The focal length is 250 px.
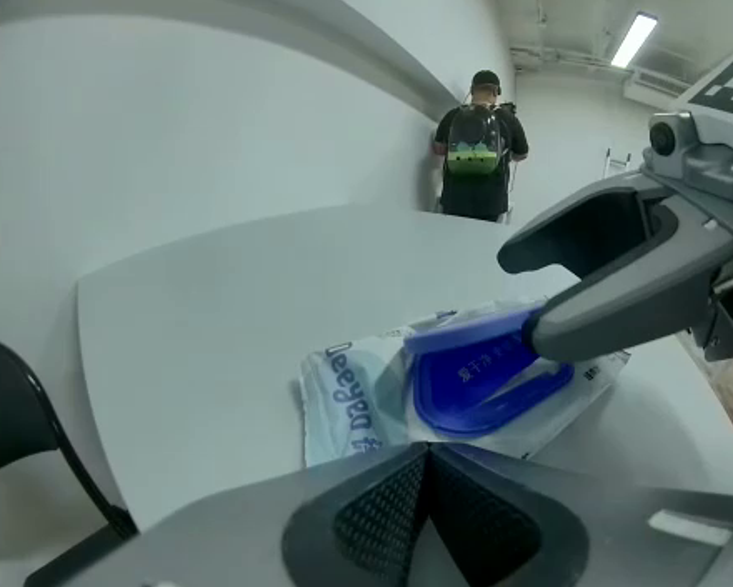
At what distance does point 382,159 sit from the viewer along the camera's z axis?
1.219m

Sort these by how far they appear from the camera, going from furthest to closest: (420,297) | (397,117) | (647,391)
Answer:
1. (397,117)
2. (420,297)
3. (647,391)

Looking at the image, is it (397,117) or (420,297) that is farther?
(397,117)

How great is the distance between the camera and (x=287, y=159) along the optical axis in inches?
31.40

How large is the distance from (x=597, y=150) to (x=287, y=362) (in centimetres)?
466.9

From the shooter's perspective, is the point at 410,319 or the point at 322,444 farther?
the point at 410,319

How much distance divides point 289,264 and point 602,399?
1.257 ft

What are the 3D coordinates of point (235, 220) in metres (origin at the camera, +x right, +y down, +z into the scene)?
(-0.380, -0.210, 0.714)

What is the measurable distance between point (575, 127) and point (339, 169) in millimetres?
4024

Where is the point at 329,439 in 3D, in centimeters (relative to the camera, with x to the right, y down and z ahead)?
(-2.3, 7.7, 12.4)

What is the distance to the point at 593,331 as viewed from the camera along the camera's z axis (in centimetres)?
6.2

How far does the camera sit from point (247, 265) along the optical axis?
14.44 inches

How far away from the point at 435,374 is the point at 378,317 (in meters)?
0.108

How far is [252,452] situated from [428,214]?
0.863 meters

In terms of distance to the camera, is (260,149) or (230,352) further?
(260,149)

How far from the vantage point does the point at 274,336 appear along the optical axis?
0.204 m

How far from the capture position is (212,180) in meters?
0.626

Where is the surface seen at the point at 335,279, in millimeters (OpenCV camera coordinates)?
(-37, -17, 309)

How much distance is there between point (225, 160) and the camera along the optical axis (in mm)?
638

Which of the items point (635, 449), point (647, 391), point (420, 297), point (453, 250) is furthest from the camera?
point (453, 250)

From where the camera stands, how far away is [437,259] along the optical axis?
38.3 centimetres

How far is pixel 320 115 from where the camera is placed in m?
0.843

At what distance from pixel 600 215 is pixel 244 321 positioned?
0.287 metres
